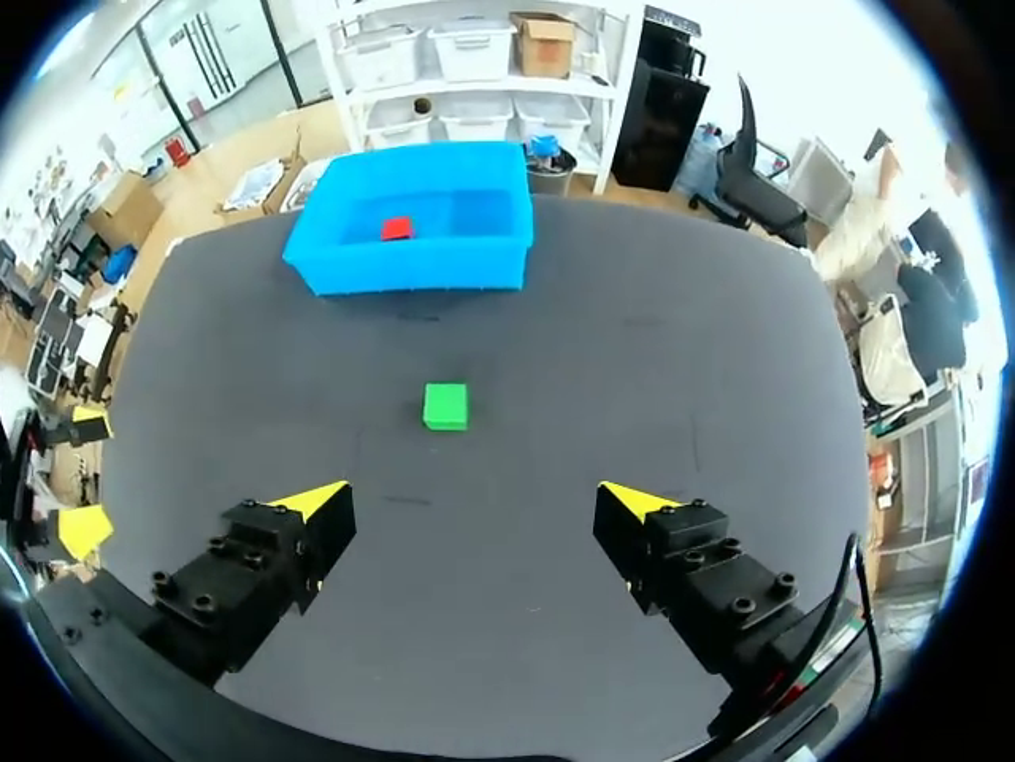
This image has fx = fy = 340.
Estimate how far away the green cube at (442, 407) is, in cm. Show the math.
Actual span ≈ 3.4 cm
Opposite edges: (422, 407), (468, 407)
Apparent span = 468 − 422 = 46 px
Depth = focal length × actual span ÷ apparent span = 340 × 3.4 ÷ 46 = 25.1 cm
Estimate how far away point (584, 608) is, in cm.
20.3
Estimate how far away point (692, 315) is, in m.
0.299
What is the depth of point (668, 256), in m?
0.330
